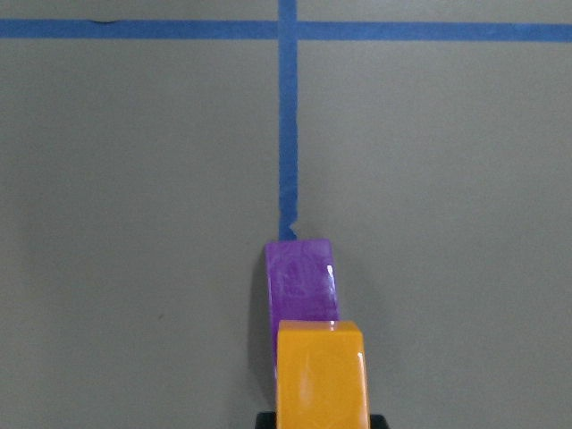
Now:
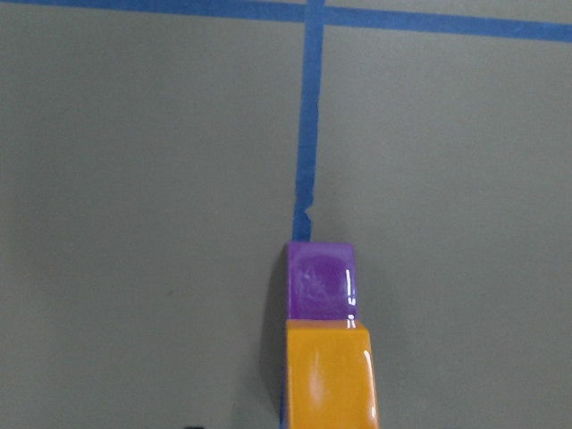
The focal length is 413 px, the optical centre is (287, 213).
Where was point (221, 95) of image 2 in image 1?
[199, 116]
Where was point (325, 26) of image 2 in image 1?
[299, 41]
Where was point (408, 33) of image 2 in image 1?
[382, 43]
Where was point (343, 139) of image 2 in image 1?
[324, 153]
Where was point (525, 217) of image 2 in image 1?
[509, 219]
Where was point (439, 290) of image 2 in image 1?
[428, 297]
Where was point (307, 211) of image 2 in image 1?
[291, 226]
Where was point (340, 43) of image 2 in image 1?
[314, 57]
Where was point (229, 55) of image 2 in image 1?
[204, 76]
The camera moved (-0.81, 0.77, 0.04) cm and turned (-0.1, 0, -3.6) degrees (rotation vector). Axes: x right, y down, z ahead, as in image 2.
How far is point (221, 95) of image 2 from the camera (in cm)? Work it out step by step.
Match in image 1: (199, 116)
Lens distortion: small
With the camera's turn undone = (199, 116) rotated by (0.1, 0, 3.6) degrees = (205, 110)
Disparity in x = 205 - 221 = -16 px
Pixels from centre = 205 - 287 = -82 px
Depth = (focal length * move right - pixels from centre * move ahead) / disparity = (413 * (-0.81) - (-82) * 0.04) / (-16) = (-334.53 - (-3.28)) / (-16) = -331.25 / (-16) = 20.7 cm
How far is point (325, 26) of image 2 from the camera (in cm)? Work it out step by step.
Match in image 1: (299, 41)
Lens distortion: small
With the camera's turn undone = (299, 41) rotated by (0.1, 0, 3.6) degrees = (310, 41)
Disparity in x = 310 - 325 = -15 px
Pixels from centre = 310 - 287 = 23 px
Depth = (focal length * move right - pixels from centre * move ahead) / disparity = (413 * (-0.81) - 23 * 0.04) / (-15) = (-334.53 - 0.92) / (-15) = -335.45 / (-15) = 22.4 cm
